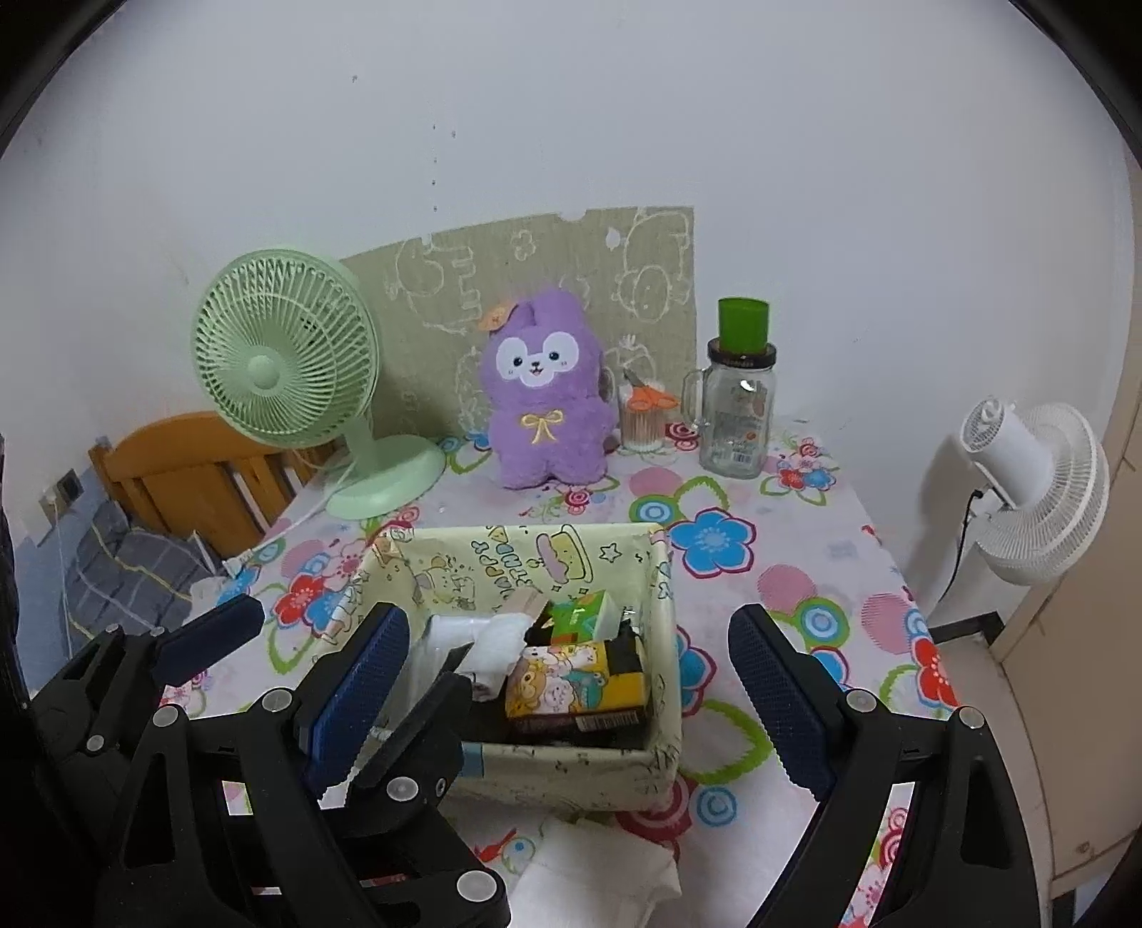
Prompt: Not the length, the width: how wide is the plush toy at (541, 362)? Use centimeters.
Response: 12.2 cm

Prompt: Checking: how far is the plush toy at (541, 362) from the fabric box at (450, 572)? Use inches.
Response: 10.0 in

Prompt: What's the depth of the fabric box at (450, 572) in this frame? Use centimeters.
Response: 30.5 cm

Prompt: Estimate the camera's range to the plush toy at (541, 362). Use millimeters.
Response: 456 mm

